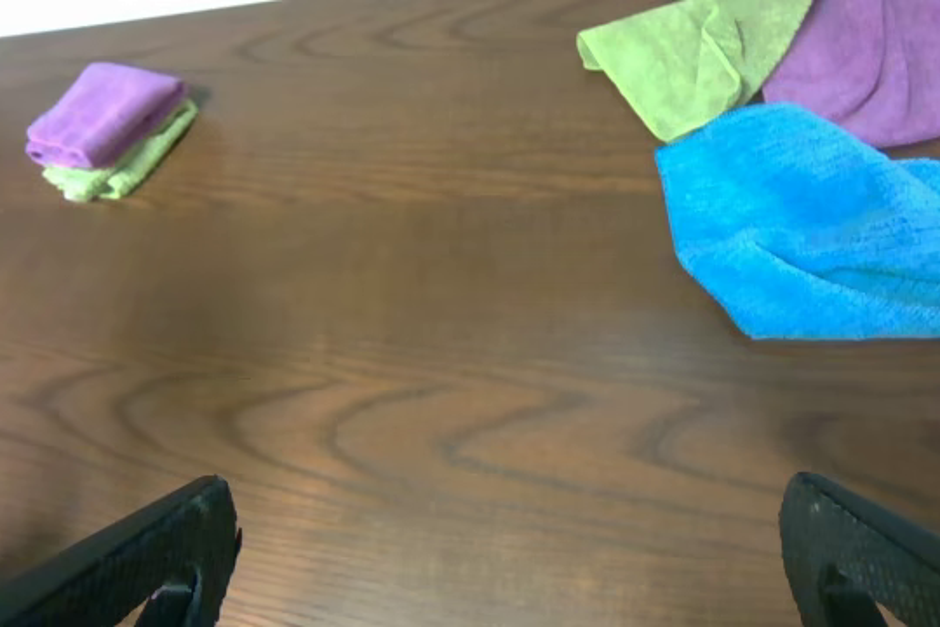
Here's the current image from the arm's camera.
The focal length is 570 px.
1. What is the projected distance from the fingertips to the blue cloth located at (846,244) along the approach direction? Roughly is fine.
29 cm forward.
2. What's the horizontal offset of the blue cloth from the tool tip in this view? Roughly is fine.
Looks like 23 cm right.
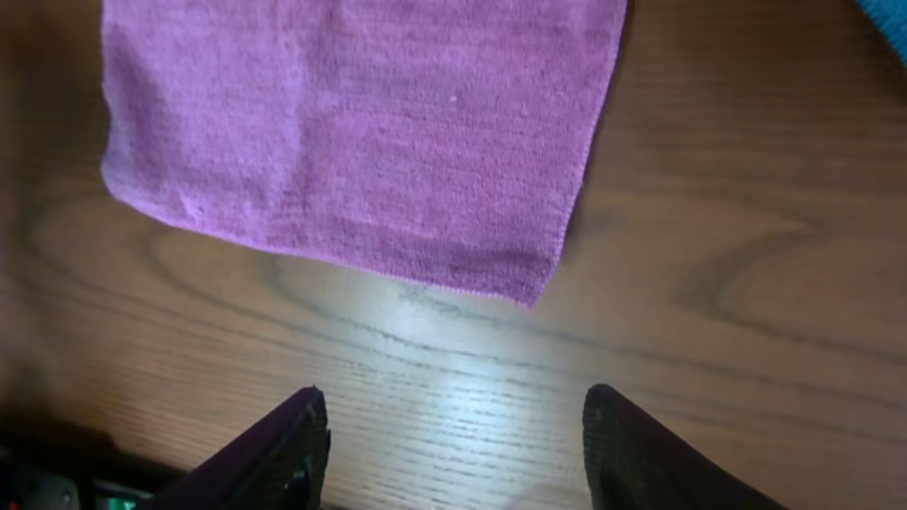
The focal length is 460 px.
3. What is the projected distance from the fingertips to the purple cloth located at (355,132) along the approach direction? Roughly is fine.
17 cm forward.
4. What's the horizontal offset of the purple cloth from the tool tip in this view? Roughly is fine.
Looks like 5 cm left.
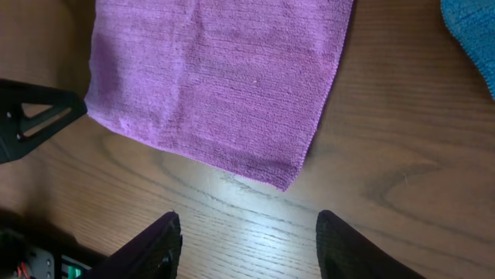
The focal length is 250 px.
5. What is the projected distance from the fingertips to the blue cloth located at (468,14) along the approach direction? Roughly is fine.
12 cm forward.
6. What's the horizontal offset of the blue cloth located at (468,14) from the tool tip in this view? Roughly is fine.
Looks like 15 cm right.
